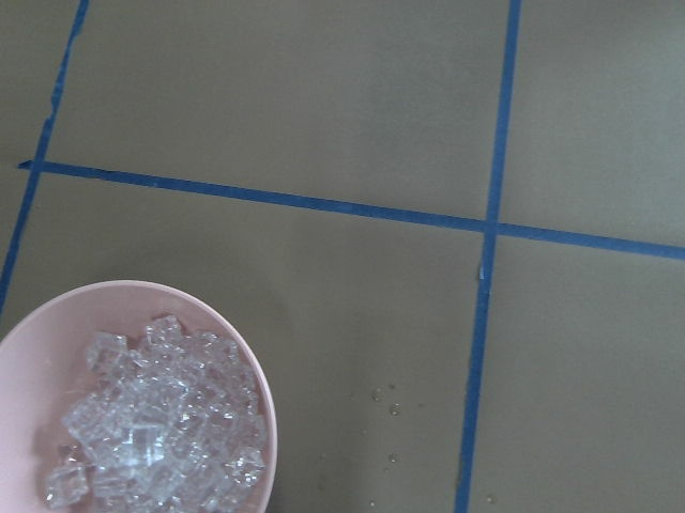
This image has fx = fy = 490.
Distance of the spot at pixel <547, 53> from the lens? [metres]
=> Somewhere near 0.433 m.
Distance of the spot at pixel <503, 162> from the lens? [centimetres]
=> I'd say 41.8 cm.
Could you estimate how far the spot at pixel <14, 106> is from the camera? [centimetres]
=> Close to 46.0 cm.
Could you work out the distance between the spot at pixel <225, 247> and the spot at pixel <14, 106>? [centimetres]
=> It's about 24.8 cm.
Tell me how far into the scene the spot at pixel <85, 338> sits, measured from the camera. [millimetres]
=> Its depth is about 368 mm.
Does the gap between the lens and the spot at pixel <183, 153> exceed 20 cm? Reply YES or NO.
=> YES
